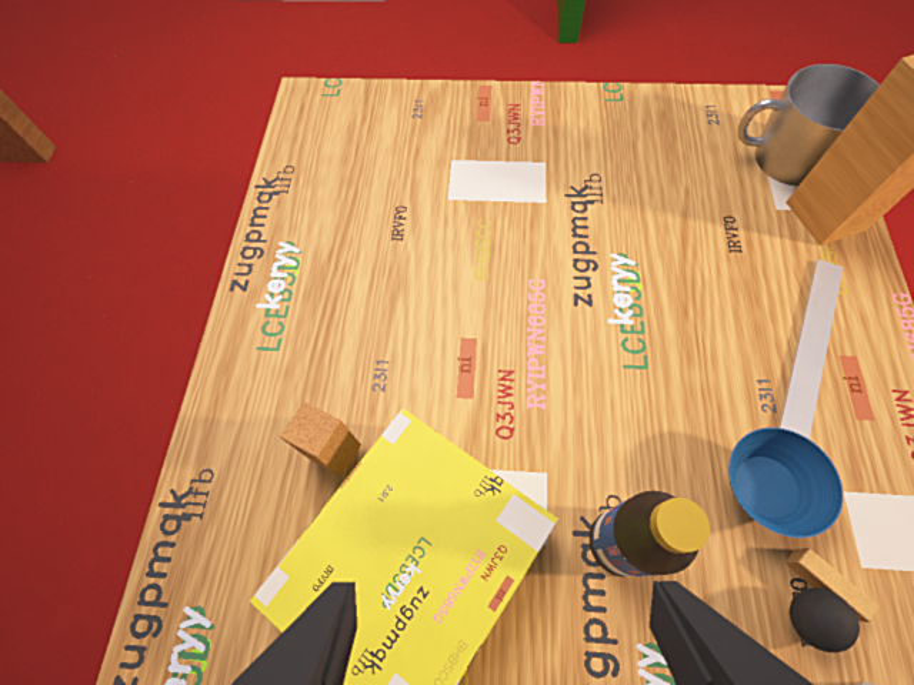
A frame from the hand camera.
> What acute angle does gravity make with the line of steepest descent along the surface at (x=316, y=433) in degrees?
90
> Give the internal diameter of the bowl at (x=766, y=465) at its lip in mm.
84
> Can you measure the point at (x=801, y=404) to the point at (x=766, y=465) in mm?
73
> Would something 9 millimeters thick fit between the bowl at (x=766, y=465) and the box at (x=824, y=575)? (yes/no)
Yes
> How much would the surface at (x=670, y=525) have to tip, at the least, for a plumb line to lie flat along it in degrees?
90
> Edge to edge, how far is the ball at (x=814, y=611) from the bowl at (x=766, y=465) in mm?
37
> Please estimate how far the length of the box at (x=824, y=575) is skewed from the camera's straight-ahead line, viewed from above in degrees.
40
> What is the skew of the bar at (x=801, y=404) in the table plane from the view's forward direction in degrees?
30
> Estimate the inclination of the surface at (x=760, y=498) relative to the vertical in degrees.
90
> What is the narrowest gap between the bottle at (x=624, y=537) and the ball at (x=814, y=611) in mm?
100
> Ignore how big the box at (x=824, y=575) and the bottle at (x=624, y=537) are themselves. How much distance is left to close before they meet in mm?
105
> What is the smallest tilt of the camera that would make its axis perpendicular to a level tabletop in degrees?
25
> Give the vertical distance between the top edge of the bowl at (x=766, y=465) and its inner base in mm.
30
